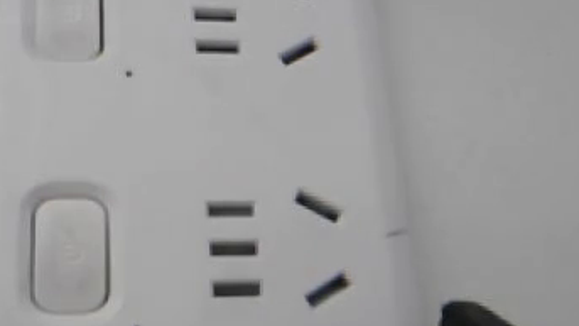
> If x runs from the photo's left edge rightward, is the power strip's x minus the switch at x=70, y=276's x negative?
No.
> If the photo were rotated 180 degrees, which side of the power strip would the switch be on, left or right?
Right.
